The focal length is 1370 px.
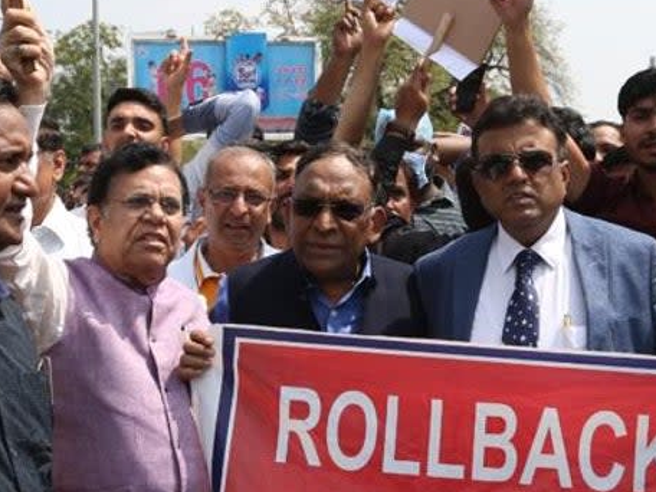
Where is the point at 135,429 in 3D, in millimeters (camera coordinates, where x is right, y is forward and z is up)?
(-563, 4061, -538)

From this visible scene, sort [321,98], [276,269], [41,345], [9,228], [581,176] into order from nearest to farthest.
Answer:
[9,228], [41,345], [276,269], [581,176], [321,98]

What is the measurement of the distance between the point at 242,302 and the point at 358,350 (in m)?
0.53

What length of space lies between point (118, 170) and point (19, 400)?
50.0 inches

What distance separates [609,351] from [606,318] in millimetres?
150

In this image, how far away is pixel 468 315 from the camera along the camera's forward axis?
4.43 meters

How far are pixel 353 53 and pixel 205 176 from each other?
141 centimetres

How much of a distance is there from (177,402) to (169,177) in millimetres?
731

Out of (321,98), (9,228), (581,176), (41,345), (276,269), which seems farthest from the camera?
(321,98)

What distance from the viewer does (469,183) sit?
530 cm

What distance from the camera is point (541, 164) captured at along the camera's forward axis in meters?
4.40

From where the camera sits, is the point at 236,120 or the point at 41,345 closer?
the point at 41,345

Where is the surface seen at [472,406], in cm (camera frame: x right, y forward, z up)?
(44, 419, -49)

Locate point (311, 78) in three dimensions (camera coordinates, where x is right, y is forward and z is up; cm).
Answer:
(-26, 2147, 263)

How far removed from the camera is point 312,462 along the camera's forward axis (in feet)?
14.0

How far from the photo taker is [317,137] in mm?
6821

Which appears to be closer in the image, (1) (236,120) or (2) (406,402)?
(2) (406,402)

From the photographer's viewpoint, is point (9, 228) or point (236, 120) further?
point (236, 120)

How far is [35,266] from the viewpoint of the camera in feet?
12.4

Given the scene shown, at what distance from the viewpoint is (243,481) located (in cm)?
425

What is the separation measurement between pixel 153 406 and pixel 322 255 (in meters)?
0.79

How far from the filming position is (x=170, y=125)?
7456 mm

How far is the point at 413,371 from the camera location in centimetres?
425
